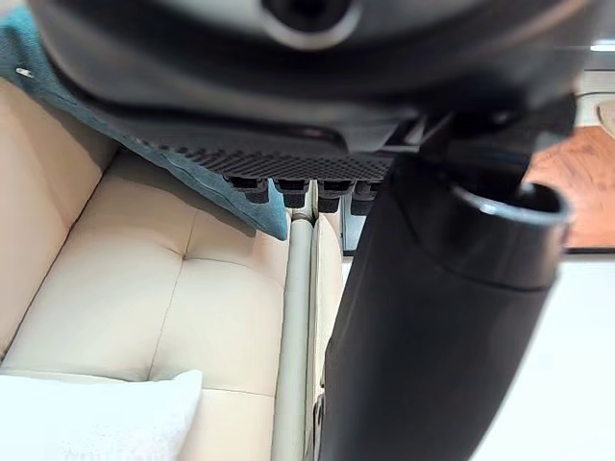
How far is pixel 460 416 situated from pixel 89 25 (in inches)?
3.76

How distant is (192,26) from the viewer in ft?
0.128

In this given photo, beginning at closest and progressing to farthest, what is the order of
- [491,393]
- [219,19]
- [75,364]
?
[219,19] < [491,393] < [75,364]

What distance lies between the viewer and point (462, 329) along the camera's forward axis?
0.179 feet

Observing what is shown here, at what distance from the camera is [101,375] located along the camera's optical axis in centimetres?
39.5

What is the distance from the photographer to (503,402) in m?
0.064

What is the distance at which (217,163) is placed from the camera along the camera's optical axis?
2.83 inches

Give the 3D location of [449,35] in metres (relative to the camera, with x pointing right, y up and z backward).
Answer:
(0.018, 0.029, -0.040)

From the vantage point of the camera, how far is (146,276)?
50.2 centimetres

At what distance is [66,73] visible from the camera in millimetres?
47

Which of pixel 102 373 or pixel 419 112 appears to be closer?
pixel 419 112

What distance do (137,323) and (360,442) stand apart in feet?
1.600

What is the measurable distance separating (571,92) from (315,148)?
4.4 cm

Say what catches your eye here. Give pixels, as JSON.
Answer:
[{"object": "pale cushion", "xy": [97, 414]}, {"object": "teal cushion", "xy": [193, 168]}]

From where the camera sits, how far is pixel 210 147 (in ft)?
0.202

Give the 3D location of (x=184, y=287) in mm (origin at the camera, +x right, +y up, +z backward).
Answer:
(-244, -74, -517)

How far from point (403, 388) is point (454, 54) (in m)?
0.064

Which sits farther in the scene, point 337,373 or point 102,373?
point 102,373
